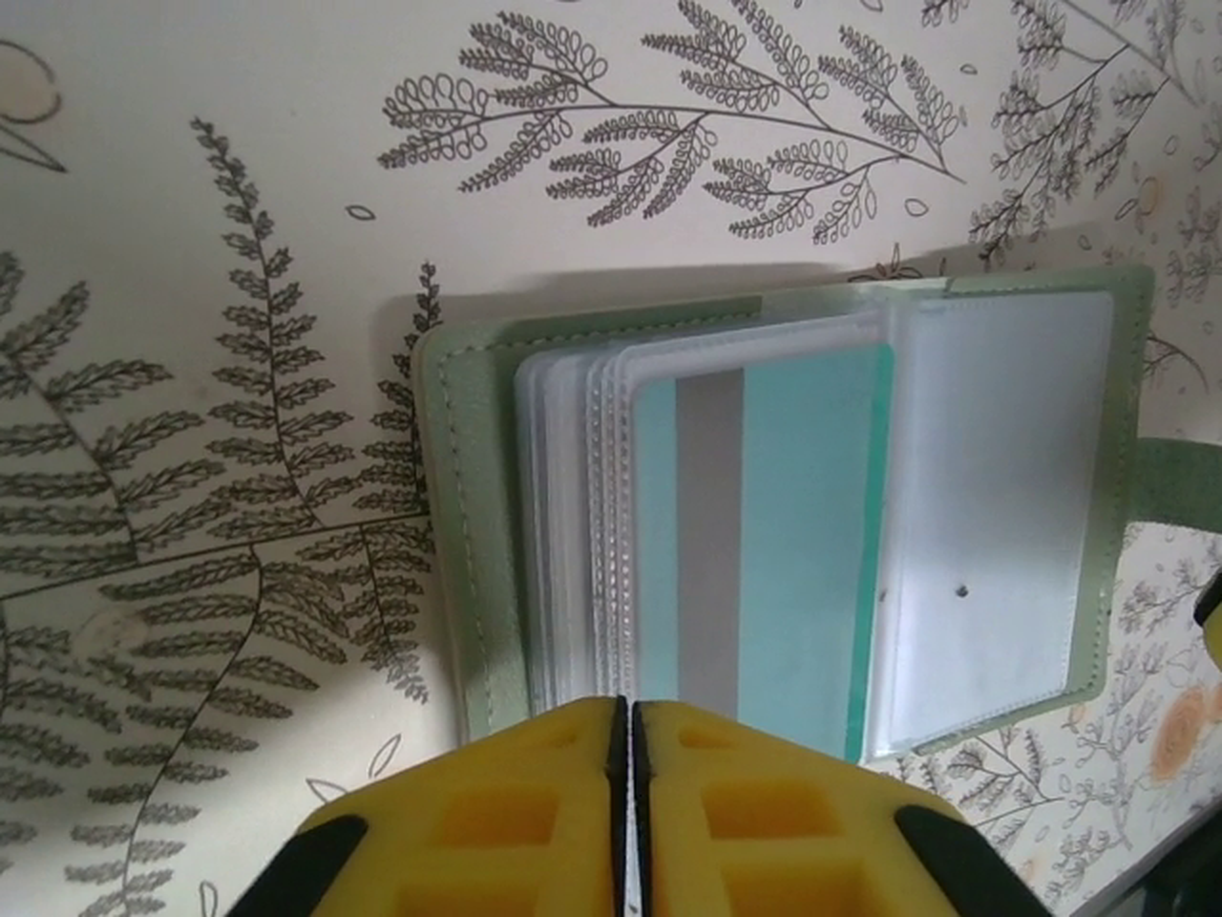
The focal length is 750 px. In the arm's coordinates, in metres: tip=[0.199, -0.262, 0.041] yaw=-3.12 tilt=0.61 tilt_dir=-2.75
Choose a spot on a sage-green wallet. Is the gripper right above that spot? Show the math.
Sage-green wallet: pixel (478, 415)
Going straight down, the gripper lands at: (565, 673)
Offset right in the picture ≈ -0.008 m
Offset up in the picture ≈ 0.037 m
Picture right, in the arm's axes = (cos(yaw), sin(yaw)) = (cos(-3.12), sin(-3.12)) = (-1.000, -0.022)
Picture up, in the arm's axes = (-sin(yaw), cos(yaw)) = (0.022, -1.000)
Move = offset right × picture right + offset up × picture up = -0.008 × (-1.000, -0.022) + 0.037 × (0.022, -1.000) = (0.009, -0.037) m
Goal = tip + move = (0.199, -0.262) + (0.009, -0.037) = (0.208, -0.299) m
Length of the move = √(0.009² + (-0.037)²) = 0.038 m
Lined up (within 0.02 m)? 0.038 ≥ 0.02, so no
